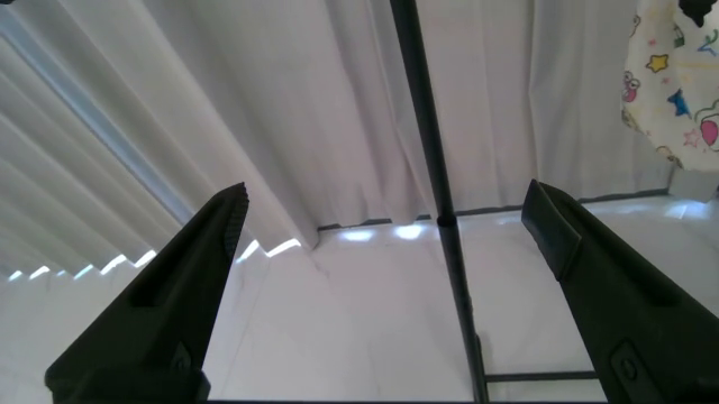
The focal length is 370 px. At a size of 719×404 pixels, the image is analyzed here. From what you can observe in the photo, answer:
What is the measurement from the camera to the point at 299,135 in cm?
123.6

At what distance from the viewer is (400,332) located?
45.24 inches

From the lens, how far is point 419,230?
1.401 meters

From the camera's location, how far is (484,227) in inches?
52.29

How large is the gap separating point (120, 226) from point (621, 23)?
1.902m

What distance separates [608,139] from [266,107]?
107.4 cm

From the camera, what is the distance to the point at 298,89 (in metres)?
1.118

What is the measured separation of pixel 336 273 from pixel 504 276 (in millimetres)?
590

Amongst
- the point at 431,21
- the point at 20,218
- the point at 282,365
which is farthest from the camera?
the point at 20,218

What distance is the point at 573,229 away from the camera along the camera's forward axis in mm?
168

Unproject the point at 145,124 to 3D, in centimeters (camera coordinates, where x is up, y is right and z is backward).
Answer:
(25.5, -68.1, -117.1)

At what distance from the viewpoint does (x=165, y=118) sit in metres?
1.139

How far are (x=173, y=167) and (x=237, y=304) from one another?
56.4cm

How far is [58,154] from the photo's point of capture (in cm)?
132.2

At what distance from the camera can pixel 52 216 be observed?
5.193ft

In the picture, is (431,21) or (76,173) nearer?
(431,21)

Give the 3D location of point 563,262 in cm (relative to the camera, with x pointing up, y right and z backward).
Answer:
(-2.8, 9.9, -17.4)

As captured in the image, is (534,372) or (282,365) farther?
(282,365)

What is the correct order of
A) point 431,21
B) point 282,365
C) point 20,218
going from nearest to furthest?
point 431,21 → point 282,365 → point 20,218

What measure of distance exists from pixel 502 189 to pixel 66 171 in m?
1.620

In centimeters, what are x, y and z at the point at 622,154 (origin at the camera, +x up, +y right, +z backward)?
(15.5, 84.1, -115.0)

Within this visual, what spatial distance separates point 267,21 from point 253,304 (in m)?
0.977
